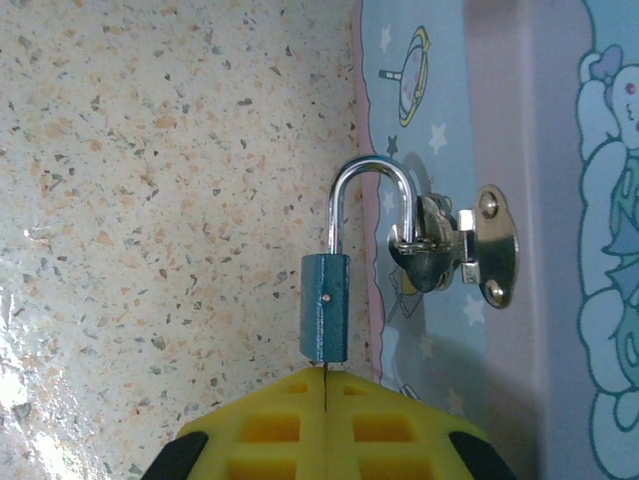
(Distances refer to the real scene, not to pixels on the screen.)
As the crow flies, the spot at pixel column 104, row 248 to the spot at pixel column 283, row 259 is 0.052 meters.
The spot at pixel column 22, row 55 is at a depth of 0.103 meters.
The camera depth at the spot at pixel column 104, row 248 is 0.110 meters.
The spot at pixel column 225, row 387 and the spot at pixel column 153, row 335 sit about 0.027 meters from each other.
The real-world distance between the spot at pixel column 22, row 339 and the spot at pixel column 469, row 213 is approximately 0.119 meters.
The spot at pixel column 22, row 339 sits 0.105 meters from the camera.
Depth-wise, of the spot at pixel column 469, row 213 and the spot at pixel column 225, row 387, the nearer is the spot at pixel column 469, row 213.
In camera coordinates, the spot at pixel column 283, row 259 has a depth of 0.125 meters.
